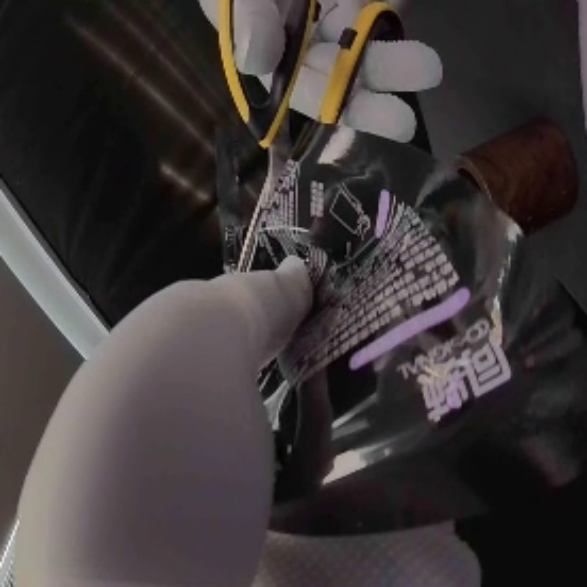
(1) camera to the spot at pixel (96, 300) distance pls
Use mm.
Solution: roughly 1310 millimeters
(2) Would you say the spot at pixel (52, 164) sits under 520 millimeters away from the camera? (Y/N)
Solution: N
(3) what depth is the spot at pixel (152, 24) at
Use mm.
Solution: roughly 811 millimeters
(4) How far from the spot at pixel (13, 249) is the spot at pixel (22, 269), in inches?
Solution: roughly 3.6 inches
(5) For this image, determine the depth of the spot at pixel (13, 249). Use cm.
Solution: roughly 95.4 centimeters
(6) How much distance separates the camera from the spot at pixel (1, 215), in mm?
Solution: roughly 911 millimeters
